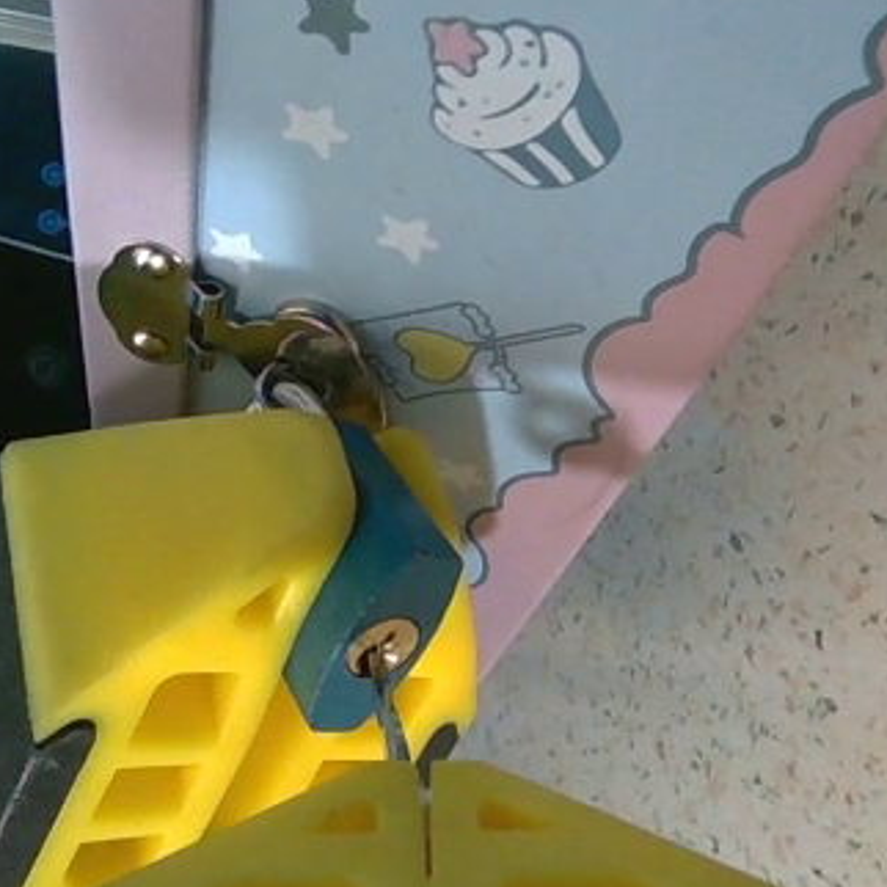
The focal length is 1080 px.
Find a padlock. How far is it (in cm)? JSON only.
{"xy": [362, 568], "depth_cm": 10.8}
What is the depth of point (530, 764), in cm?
29.2
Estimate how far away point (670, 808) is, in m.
0.23
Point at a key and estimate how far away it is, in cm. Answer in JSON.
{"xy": [398, 739], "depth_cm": 12.2}
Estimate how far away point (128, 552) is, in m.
0.11
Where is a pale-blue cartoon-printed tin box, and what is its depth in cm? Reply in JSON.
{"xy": [577, 53], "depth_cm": 8.6}
